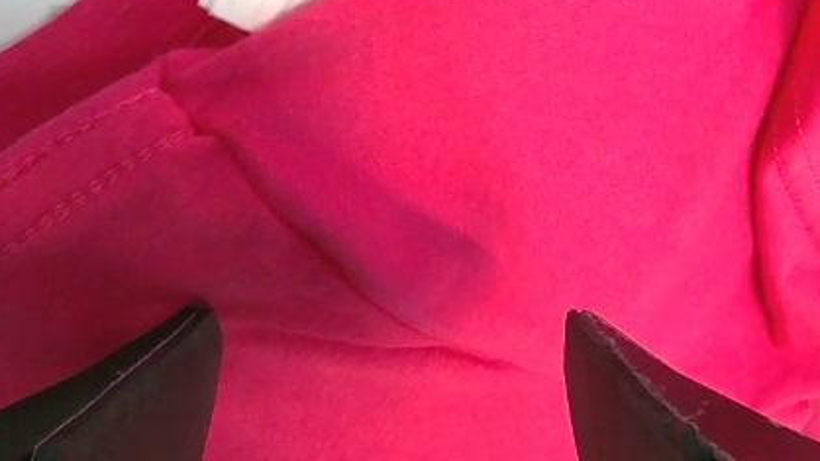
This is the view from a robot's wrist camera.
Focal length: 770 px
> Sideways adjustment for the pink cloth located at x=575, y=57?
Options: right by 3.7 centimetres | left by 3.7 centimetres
right by 3.7 centimetres
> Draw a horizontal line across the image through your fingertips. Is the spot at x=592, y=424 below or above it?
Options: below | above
below
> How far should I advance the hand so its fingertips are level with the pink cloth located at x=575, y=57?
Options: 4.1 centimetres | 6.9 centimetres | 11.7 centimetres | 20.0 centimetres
4.1 centimetres
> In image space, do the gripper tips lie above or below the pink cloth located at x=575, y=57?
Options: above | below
below
